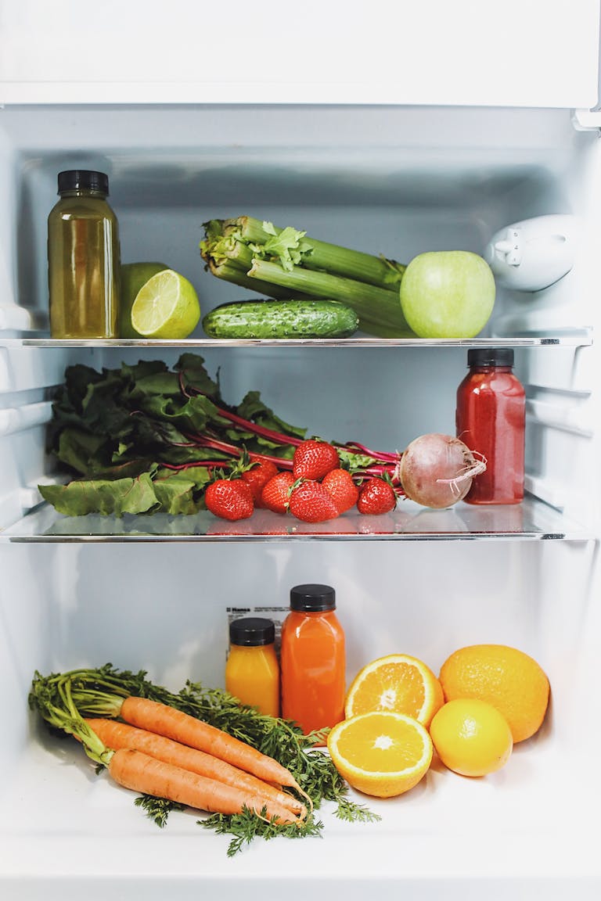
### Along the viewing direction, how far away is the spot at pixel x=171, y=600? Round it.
~124 cm

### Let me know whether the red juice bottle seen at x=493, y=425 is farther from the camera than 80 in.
No

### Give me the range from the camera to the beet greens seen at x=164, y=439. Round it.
~119 cm

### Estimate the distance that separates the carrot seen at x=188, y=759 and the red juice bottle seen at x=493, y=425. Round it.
~40 cm

